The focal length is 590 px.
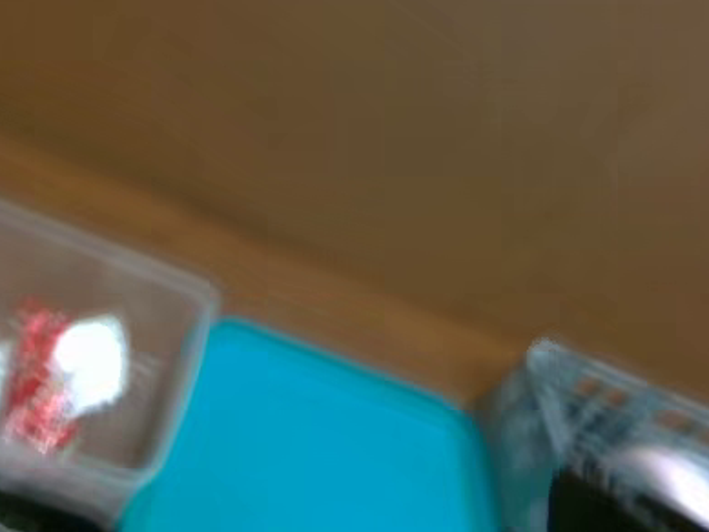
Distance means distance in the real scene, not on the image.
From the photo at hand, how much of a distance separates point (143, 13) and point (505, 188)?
426mm

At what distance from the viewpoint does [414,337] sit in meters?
0.711

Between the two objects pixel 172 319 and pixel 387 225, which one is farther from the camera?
pixel 387 225

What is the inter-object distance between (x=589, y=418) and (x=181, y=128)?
0.547 m

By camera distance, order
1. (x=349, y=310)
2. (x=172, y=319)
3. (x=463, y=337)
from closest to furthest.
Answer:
1. (x=172, y=319)
2. (x=349, y=310)
3. (x=463, y=337)

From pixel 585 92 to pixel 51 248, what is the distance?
20.32 inches

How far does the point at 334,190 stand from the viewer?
68.6 centimetres

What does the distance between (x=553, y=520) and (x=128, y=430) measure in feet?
1.332

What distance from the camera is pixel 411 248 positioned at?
72.8 centimetres

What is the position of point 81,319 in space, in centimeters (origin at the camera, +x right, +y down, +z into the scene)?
(-23.4, 4.6, 47.8)

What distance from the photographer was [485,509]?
0.552 meters

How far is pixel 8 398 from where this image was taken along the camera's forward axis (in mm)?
361

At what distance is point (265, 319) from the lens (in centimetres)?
61.4

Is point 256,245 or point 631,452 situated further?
point 256,245

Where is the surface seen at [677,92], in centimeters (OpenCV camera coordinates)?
(30.4, -16.6, 61.2)

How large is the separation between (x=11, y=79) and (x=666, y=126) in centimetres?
69.5

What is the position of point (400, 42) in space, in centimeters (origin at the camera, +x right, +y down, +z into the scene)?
(4.2, -21.7, 58.9)

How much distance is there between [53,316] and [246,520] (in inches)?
8.44

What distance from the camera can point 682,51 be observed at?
0.590m

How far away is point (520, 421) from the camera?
1.911 ft

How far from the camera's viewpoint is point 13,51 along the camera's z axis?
23.79 inches

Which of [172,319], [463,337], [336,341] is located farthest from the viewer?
[463,337]
